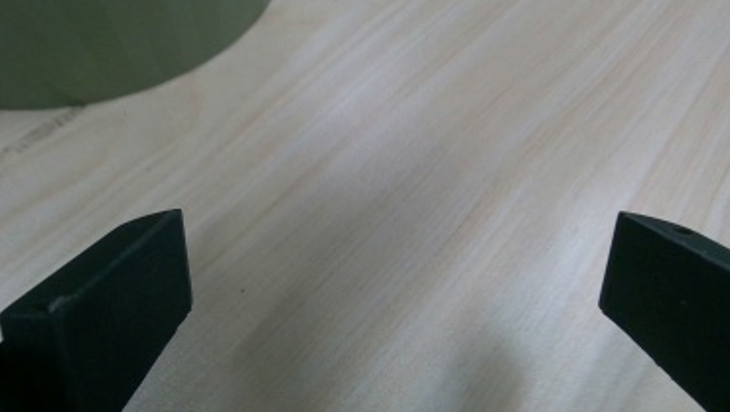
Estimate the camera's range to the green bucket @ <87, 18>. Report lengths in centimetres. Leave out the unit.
11.9
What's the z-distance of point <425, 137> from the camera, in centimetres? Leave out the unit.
15.1
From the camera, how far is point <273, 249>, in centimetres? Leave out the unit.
12.7
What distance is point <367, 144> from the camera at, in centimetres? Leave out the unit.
14.7
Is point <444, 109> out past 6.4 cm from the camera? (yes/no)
yes
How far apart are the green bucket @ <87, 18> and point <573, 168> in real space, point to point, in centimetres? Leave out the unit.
16.0
